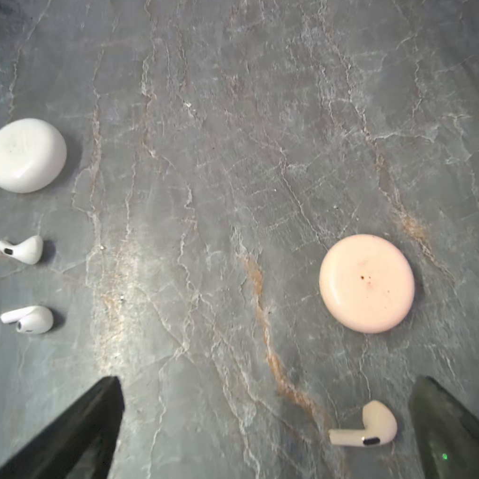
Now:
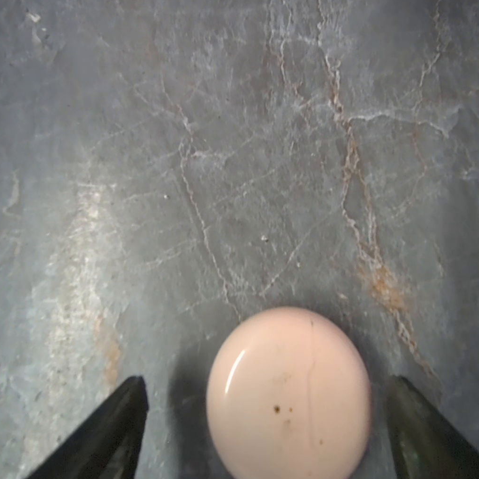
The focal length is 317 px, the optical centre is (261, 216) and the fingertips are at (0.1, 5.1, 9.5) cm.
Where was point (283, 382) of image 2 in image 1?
[363, 264]
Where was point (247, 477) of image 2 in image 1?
[350, 320]
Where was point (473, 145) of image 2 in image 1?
[449, 145]
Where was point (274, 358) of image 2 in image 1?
[355, 256]
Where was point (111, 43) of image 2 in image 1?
[232, 113]
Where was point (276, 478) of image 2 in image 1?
[366, 310]
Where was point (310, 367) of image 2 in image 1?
[377, 255]
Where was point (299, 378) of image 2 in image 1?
[371, 261]
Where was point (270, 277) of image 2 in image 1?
[342, 227]
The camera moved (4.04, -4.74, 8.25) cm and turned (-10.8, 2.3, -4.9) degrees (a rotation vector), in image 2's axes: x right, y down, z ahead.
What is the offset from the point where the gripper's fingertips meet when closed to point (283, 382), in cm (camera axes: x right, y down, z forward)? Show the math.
Same point in image 1: (363, 264)
Lens distortion: small
Without the rotation = (363, 264) rotated by (10.8, -2.3, 4.9) degrees = (346, 212)
Disparity in y = 212 − 382 = -170 px
Pixels from centre = 212 − 216 = -4 px
Depth = (focal length × move down − pixels from centre × move ahead) / disparity = (317 × (-4.74) − (-4) × 8.25) / (-170) = (-1502.58 − (-33)) / (-170) = -1469.58 / (-170) = 8.6 cm
Right of the camera ≈ 0.6 cm
Down from the camera ≈ 4.2 cm
Offset = (right, down, depth) − fingertips = (0.6, 4.2, 8.6) − (0.1, 5.1, 9.5) = (0.5, -0.9, -0.9) cm
Is that point where the fingertips would close? maybe
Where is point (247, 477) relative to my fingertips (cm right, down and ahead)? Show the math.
Same point in image 1: (350, 320)
Lens distortion: small
Without the rotation = (350, 320) rotated by (10.8, -2.3, 4.9) degrees = (327, 263)
Disparity in y = 263 − 477 = -214 px
Pixels from centre = 263 − 216 = 47 px
Depth = (focal length × move down − pixels from centre × move ahead) / disparity = (317 × (-4.74) − 47 × 8.25) / (-214) = (-1502.58 − 387.75) / (-214) = -1890.33 / (-214) = 8.8 cm
Right of the camera ≈ -0.4 cm
Down from the camera ≈ 6.8 cm
Offset = (right, down, depth) − fingertips = (-0.4, 6.8, 8.8) − (0.1, 5.1, 9.5) = (-0.5, 1.7, -0.7) cm
Is that point where the fingertips would close? maybe
